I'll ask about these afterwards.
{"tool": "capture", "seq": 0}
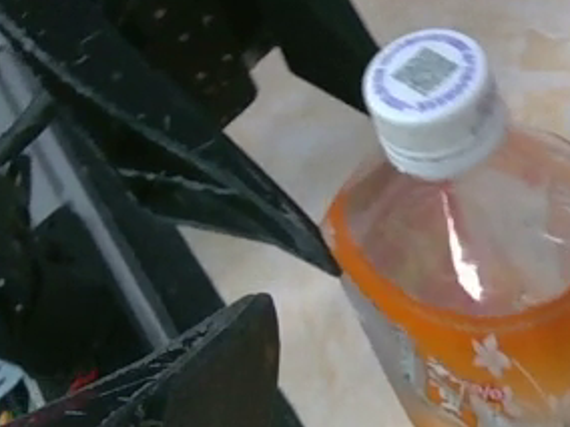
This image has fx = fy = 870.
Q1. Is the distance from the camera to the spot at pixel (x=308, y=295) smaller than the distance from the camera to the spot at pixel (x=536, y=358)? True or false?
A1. False.

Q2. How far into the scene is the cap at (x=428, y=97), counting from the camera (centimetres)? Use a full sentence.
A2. The z-distance from the camera to the cap at (x=428, y=97) is 19.0 cm.

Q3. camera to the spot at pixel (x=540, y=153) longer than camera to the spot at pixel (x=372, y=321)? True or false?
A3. False.

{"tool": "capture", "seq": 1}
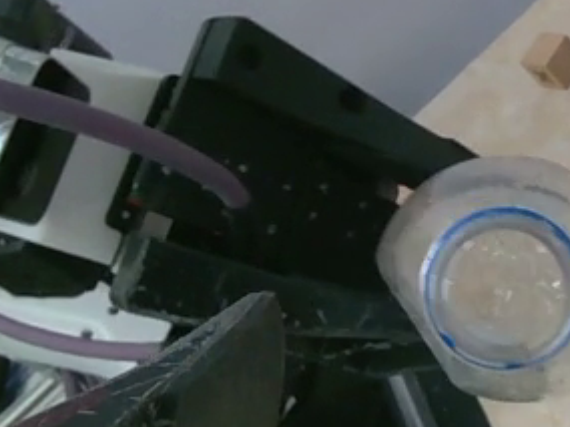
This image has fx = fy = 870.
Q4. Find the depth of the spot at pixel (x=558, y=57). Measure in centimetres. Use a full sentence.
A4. The z-distance from the camera to the spot at pixel (x=558, y=57) is 60.7 cm.

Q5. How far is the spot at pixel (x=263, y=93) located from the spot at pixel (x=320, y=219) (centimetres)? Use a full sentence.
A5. The spot at pixel (x=263, y=93) and the spot at pixel (x=320, y=219) sit about 4.3 cm from each other.

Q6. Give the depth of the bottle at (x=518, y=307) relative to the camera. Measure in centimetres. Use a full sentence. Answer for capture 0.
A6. Relative to the camera, the bottle at (x=518, y=307) sits at a depth of 21.1 cm.

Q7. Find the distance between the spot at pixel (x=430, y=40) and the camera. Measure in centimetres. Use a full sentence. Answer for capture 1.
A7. Looking through the camera, the spot at pixel (x=430, y=40) is about 78.6 cm away.

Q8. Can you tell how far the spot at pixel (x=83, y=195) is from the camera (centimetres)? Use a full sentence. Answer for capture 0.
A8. The distance between the lens and the spot at pixel (x=83, y=195) is 65.5 cm.

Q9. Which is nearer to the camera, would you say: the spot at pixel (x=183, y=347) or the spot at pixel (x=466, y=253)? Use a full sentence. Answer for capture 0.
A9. In the comparison between the spot at pixel (x=183, y=347) and the spot at pixel (x=466, y=253), the closer to the camera is the spot at pixel (x=183, y=347).

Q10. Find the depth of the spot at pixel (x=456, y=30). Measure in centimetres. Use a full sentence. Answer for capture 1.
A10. The estimated depth of the spot at pixel (x=456, y=30) from the camera is 78.4 cm.

